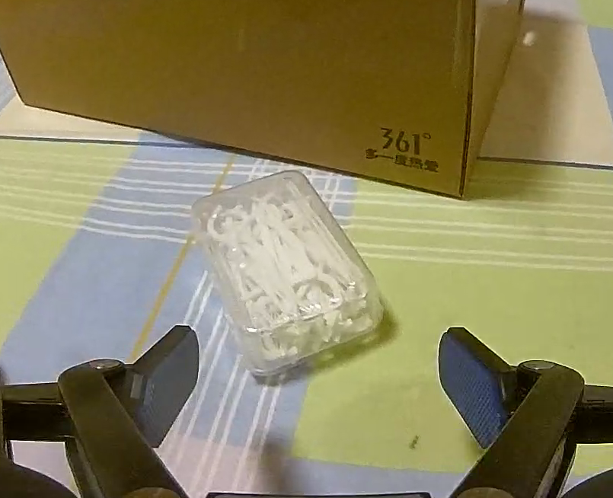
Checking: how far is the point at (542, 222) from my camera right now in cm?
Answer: Maybe 26.0 centimetres.
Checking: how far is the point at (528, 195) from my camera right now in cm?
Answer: Maybe 27.4 centimetres.
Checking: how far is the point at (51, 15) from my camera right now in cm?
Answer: Maybe 30.3 centimetres.
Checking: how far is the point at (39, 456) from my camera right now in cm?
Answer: Maybe 18.6 centimetres.
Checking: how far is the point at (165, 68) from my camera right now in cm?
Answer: Maybe 29.6 centimetres.
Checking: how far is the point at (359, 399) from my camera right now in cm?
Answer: Maybe 21.1 centimetres.
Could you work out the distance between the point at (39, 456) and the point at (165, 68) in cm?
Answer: 20.9 centimetres or so.
